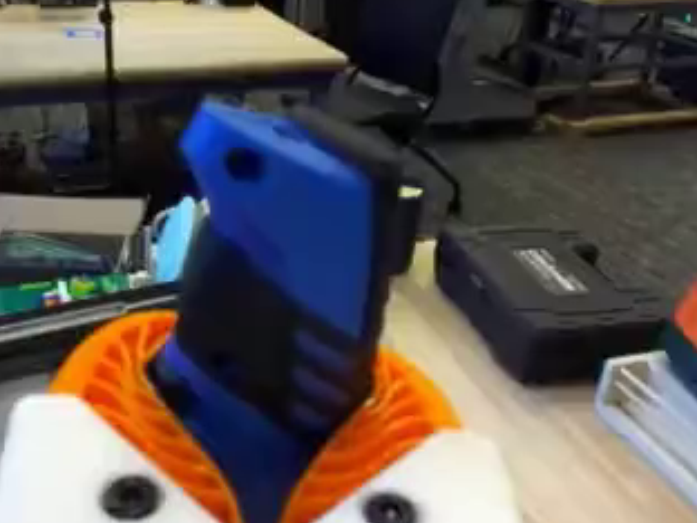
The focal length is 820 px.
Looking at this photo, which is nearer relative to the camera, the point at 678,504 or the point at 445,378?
the point at 678,504

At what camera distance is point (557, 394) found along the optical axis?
778 millimetres

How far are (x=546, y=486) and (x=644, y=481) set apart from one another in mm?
84

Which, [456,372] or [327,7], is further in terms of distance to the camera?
[327,7]

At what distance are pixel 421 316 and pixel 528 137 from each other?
3.34 meters

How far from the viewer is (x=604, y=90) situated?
15.246 feet

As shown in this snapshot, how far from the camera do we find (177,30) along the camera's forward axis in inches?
107.00

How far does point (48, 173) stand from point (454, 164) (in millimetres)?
1758

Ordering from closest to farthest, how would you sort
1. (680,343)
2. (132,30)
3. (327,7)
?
1. (680,343)
2. (132,30)
3. (327,7)

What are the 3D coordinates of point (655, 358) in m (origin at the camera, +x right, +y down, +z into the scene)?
(0.264, 0.085, 0.750)

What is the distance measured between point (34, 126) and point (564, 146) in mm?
2386

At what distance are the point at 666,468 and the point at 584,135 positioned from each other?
364.9cm

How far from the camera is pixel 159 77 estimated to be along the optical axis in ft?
7.76

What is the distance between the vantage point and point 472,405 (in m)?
0.75

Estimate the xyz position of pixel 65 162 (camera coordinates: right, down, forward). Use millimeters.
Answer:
(-1037, -367, 2901)

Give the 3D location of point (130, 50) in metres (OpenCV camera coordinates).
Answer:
(-0.676, -0.656, 2.476)

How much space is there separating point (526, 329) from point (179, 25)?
231.2cm

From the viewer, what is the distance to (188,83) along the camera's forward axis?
239.7 cm

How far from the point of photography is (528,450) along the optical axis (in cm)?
70.3

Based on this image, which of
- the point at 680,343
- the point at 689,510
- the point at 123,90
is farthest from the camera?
the point at 123,90

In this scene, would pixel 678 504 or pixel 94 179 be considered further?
pixel 94 179

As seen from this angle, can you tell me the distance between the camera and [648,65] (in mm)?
4526

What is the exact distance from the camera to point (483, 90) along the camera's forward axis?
4.50 meters
